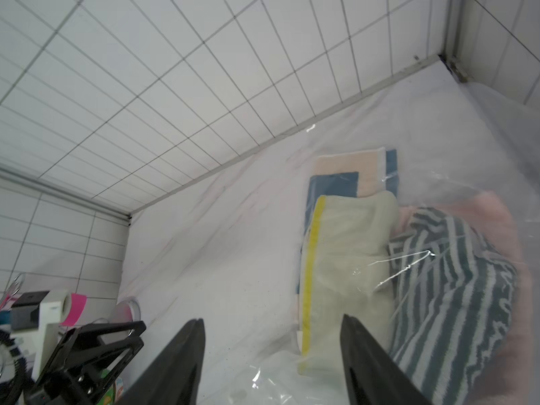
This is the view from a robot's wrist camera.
sensor-to-point at <345, 88> distance (cm)	55.9
closer to viewer the point at <201, 56> vs the point at <72, 112>	point at <201, 56>
further back: the point at <9, 241> or the point at <485, 85>	point at <9, 241>
the point at <153, 24> distance from viewpoint (cm)	43.2
depth reading for the point at <183, 384> (cm)	7.7
